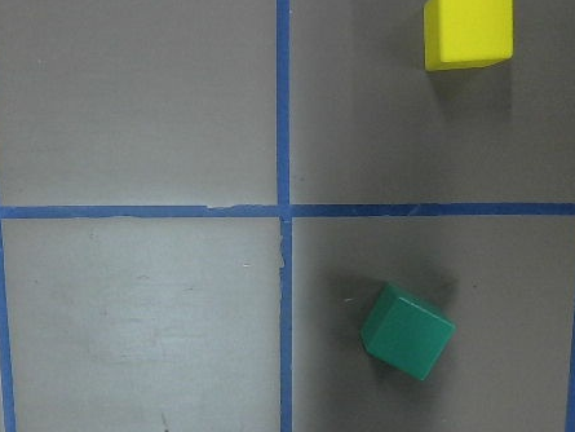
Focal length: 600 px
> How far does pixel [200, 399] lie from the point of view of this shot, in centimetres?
Roughly 50.3 cm
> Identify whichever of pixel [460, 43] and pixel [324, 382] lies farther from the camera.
Pixel [324, 382]
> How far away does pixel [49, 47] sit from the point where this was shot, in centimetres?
Roughly 46.8 cm
